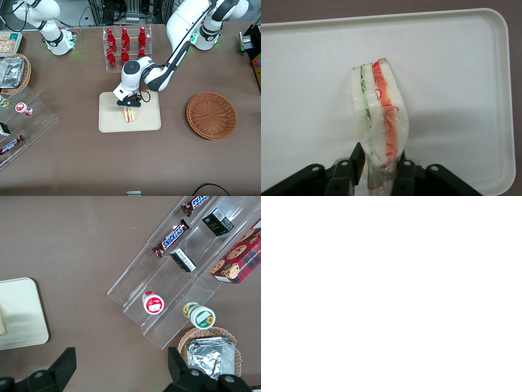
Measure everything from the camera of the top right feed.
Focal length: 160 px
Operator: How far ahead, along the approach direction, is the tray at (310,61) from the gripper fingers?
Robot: roughly 61 mm
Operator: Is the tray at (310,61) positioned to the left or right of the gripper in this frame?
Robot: left
